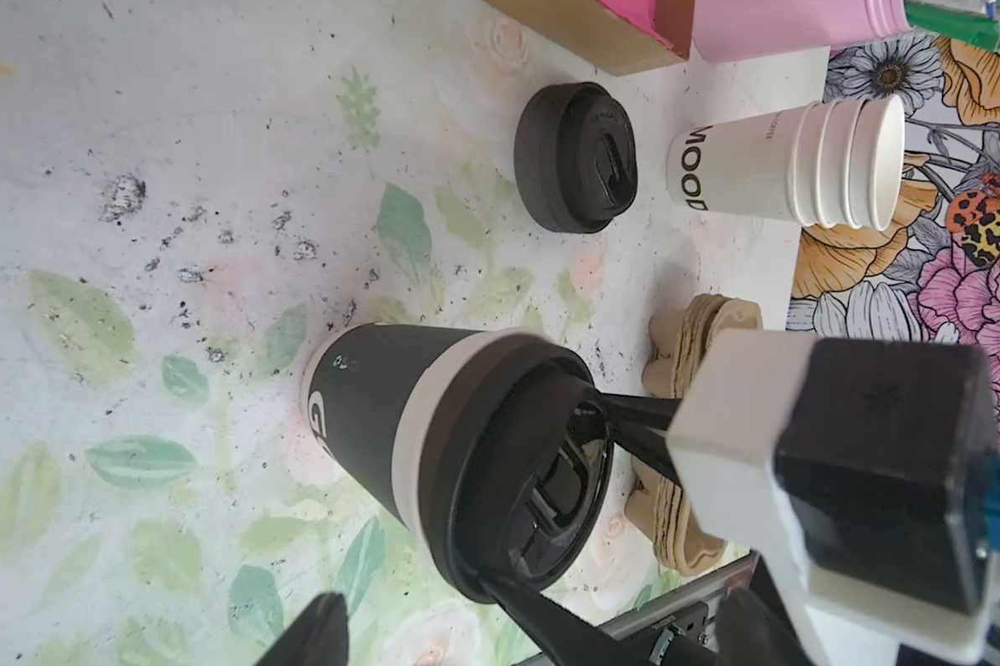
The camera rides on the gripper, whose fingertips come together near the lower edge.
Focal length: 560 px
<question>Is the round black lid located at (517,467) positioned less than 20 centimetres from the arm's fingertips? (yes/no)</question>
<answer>yes</answer>
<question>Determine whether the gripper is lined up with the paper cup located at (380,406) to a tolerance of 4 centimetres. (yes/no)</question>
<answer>no</answer>
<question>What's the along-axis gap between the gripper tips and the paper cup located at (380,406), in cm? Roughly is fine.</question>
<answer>Measured along the approach axis, the fingertips are short of the paper cup located at (380,406) by 11 centimetres.</answer>
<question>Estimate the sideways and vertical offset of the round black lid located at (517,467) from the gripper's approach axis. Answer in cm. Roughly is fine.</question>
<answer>The in-plane displacement from the gripper axis to the round black lid located at (517,467) amounts to 1 centimetre to the left and 3 centimetres down.</answer>
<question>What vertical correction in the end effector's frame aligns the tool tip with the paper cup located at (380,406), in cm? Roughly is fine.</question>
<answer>In the end effector's frame, the vertical correction needed to align with the paper cup located at (380,406) is 4 centimetres down.</answer>
